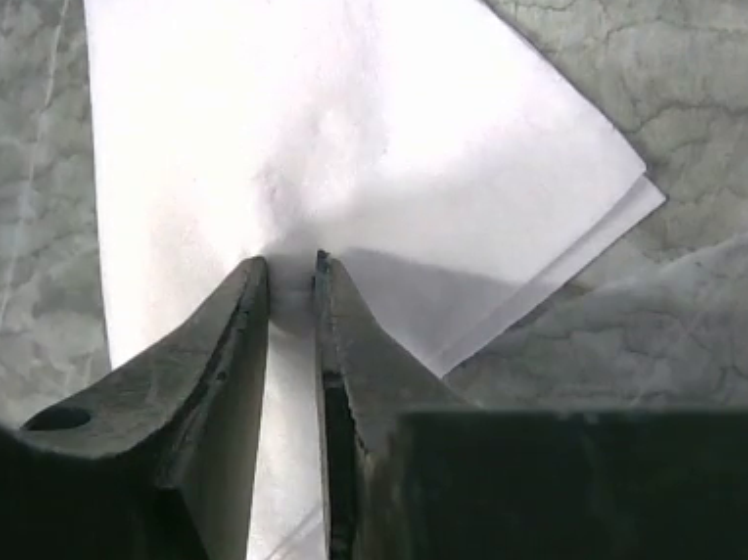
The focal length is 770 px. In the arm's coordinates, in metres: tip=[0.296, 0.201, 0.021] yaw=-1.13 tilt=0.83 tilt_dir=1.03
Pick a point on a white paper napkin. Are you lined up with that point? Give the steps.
White paper napkin: at (308, 89)
Going straight down, the gripper lands at: (300, 271)
Offset right in the picture ≈ 0.001 m
Offset up in the picture ≈ 0.036 m
Picture right, in the arm's axes = (cos(yaw), sin(yaw)) = (cos(-1.13), sin(-1.13)) = (0.427, -0.904)
Picture up, in the arm's axes = (-sin(yaw), cos(yaw)) = (0.904, 0.427)
Move = offset right * picture right + offset up * picture up = 0.001 * (0.427, -0.904) + 0.036 * (0.904, 0.427) = (0.033, 0.014) m
New position = tip + move = (0.296, 0.201) + (0.033, 0.014) = (0.329, 0.215) m
Length of the move = sqrt(0.033^2 + 0.014^2) = 0.036 m
Lined up (within 0.02 m)? 0.036 >= 0.02, so no
